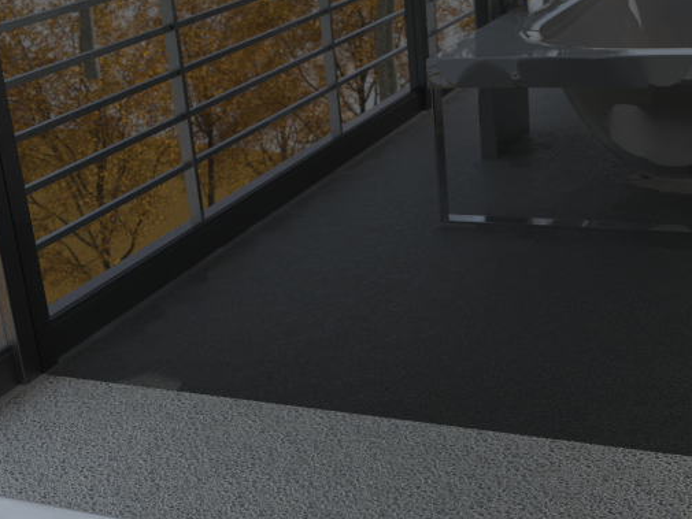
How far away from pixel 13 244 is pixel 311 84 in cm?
87

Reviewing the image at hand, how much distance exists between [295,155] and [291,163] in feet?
0.06

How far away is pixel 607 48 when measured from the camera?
2.06 meters

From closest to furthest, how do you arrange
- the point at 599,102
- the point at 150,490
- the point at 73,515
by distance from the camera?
the point at 73,515 → the point at 599,102 → the point at 150,490

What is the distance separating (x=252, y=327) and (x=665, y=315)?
856 mm

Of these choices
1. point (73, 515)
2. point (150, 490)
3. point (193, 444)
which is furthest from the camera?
point (193, 444)

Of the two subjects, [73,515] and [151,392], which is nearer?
[73,515]

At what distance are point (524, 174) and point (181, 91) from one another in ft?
2.34

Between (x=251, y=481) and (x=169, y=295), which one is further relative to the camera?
(x=169, y=295)

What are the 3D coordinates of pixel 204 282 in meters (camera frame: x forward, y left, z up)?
(2.57, 0.30, -0.05)

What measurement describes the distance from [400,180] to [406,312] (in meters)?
0.27

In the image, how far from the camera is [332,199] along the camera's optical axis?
2.38 m

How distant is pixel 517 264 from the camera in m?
2.26

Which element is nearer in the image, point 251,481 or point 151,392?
point 251,481

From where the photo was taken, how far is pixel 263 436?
2.47m

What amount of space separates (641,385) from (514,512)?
0.35m

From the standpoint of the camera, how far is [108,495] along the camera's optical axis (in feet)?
7.54

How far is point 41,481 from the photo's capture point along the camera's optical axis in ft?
7.78

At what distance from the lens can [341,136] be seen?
2.32m

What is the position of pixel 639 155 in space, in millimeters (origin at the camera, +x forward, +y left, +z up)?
(2098, -499, 177)

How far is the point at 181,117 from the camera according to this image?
96.6 inches

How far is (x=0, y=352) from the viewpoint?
2.76 meters

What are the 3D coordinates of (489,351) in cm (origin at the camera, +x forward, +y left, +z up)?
(235, -28, -18)
